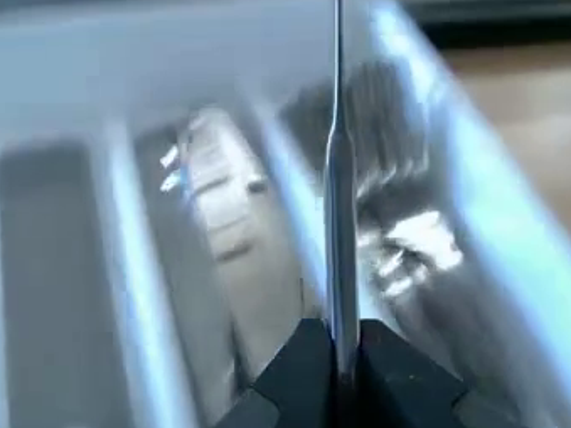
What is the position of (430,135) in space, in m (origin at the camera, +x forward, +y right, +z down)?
(0.207, 0.055, -0.029)

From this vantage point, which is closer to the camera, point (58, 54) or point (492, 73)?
point (58, 54)

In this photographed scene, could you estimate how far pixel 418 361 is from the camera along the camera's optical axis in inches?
3.26

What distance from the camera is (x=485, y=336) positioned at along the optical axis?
17.0cm

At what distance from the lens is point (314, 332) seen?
3.75 inches

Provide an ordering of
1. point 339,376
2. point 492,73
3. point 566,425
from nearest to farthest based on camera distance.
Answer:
point 339,376, point 566,425, point 492,73

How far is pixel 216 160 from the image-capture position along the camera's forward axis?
0.206 meters

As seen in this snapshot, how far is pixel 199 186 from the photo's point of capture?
7.83 inches

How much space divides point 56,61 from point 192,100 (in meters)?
0.052

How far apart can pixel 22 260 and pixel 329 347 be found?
0.142 m

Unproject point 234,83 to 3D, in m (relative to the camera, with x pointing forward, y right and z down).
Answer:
(0.228, -0.021, -0.053)

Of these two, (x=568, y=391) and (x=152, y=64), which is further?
(x=152, y=64)

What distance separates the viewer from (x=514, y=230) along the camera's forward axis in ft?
0.584

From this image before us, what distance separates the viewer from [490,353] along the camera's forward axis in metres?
0.167

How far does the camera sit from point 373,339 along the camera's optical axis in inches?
3.65
